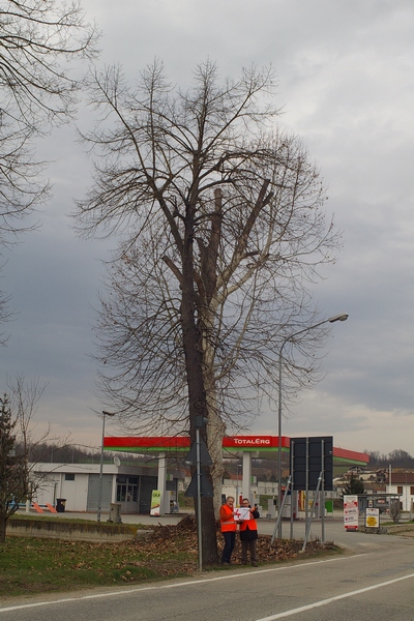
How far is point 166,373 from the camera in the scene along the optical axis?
18484mm

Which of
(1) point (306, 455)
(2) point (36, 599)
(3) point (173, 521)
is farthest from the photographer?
(3) point (173, 521)

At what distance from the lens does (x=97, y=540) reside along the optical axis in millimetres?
25281

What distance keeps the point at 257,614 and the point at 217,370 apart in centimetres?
1339

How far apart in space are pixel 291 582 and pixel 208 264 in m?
8.29

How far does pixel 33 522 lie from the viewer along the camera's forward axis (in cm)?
2808

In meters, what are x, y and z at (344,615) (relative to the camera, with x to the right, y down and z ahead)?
(1.83, 4.06, 9.52)

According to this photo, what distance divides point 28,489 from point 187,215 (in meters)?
8.14

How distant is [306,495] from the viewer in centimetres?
2178

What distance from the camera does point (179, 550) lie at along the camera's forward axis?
19.6 meters

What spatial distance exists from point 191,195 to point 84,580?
30.7ft

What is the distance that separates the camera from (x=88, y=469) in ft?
166

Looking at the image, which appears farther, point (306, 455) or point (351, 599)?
point (306, 455)

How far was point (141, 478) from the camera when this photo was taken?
53.1m

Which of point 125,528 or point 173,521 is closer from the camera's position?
point 125,528

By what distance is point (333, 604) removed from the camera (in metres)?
10.4

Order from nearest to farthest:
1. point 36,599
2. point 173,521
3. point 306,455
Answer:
1. point 36,599
2. point 306,455
3. point 173,521

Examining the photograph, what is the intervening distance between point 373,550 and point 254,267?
1201 centimetres

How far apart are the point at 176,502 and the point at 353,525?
19.5 metres

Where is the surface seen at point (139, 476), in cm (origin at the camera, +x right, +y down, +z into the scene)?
(-500, 1225, 5269)

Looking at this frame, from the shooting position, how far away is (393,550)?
83.9 feet

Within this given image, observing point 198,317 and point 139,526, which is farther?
point 139,526

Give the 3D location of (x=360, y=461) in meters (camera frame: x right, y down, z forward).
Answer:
(11.64, 11.41, 54.12)
